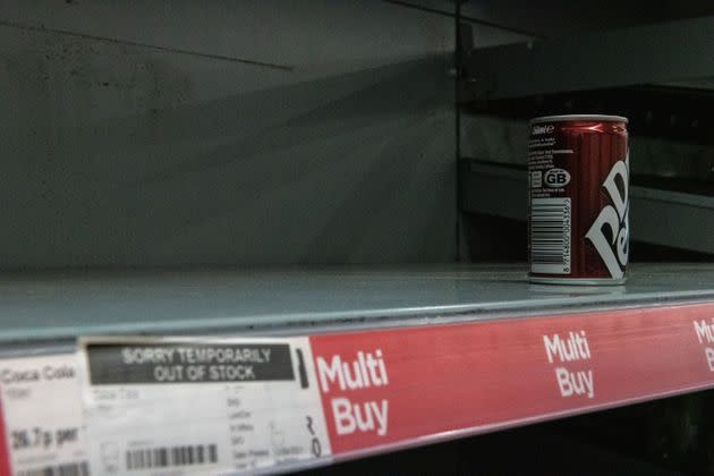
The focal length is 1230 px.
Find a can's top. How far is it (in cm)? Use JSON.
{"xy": [579, 118], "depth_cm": 64.9}
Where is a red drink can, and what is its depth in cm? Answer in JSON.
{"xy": [578, 198], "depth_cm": 65.2}
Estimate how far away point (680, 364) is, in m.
0.592
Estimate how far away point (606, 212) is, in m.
0.655
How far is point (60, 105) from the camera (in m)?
0.860
